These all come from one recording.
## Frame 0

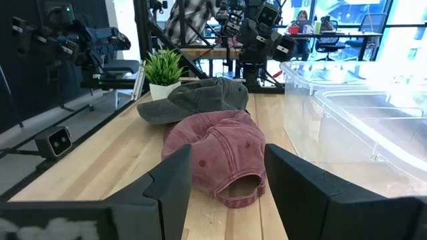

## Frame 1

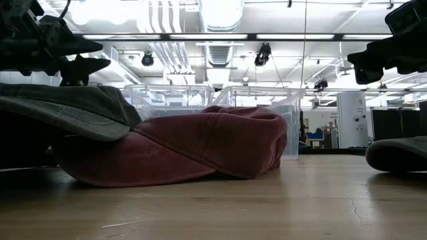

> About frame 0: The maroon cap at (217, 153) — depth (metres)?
0.271 m
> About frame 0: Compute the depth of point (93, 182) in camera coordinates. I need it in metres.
0.346 m
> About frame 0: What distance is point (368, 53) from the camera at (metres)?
4.454 m
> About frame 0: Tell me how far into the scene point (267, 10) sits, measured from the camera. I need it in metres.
0.545 m
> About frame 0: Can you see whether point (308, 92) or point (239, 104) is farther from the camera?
point (239, 104)
